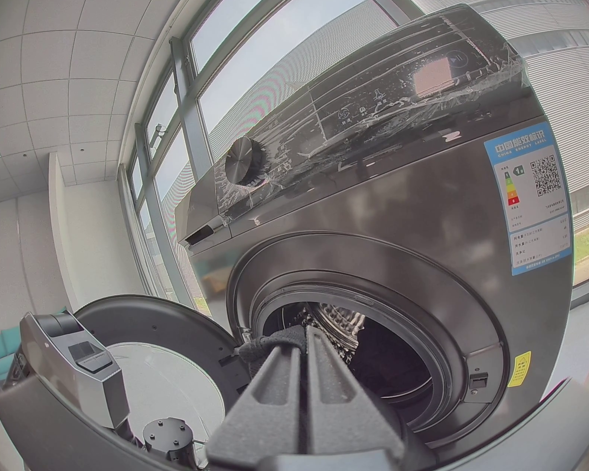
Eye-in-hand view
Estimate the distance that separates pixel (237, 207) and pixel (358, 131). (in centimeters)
~17.5 cm
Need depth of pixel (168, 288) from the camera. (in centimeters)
~257.8 cm
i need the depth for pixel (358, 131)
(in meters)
~0.140 m
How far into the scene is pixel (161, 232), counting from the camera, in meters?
~2.231 m
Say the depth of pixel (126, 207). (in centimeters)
~272.6 cm
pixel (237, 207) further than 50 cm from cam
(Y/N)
N
